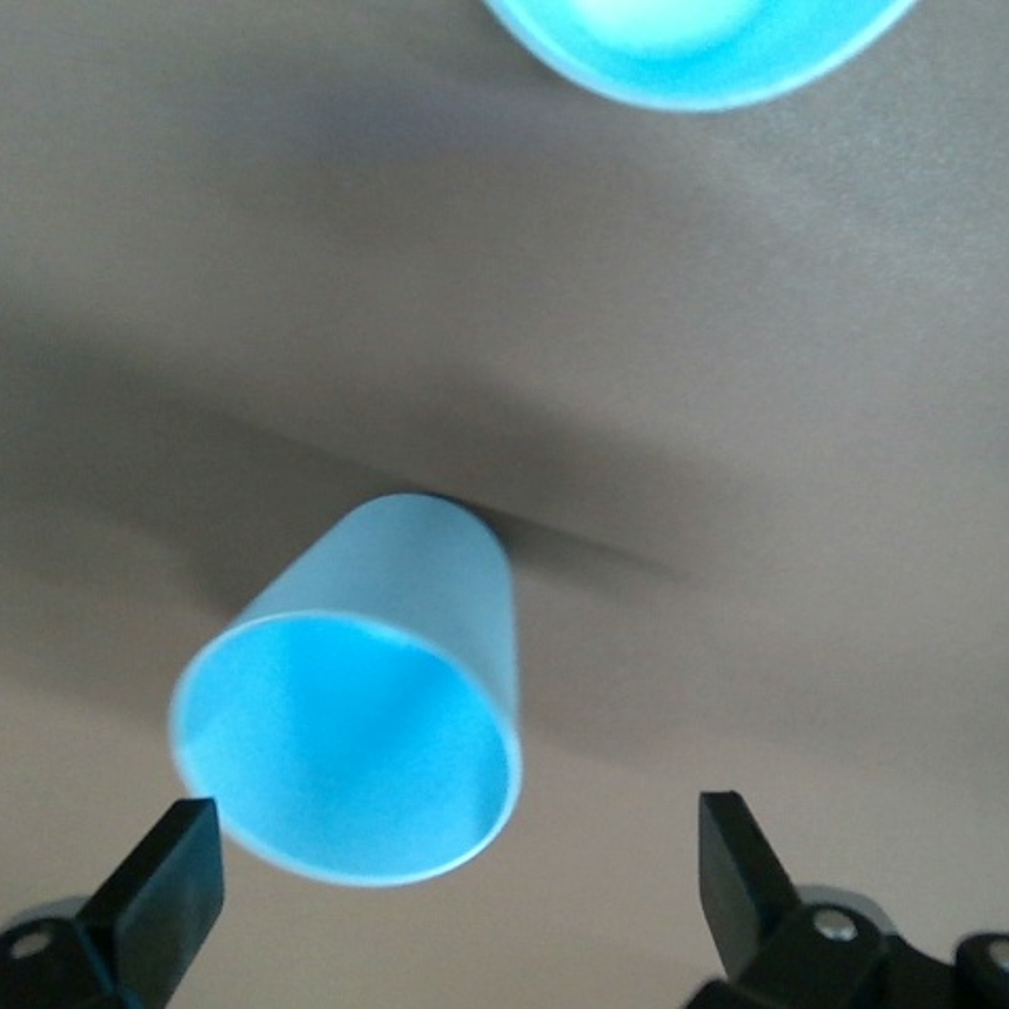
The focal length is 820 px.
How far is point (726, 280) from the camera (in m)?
0.204
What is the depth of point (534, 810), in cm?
28.7
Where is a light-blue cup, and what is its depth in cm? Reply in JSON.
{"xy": [345, 719], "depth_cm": 23.2}
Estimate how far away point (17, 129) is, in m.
0.206
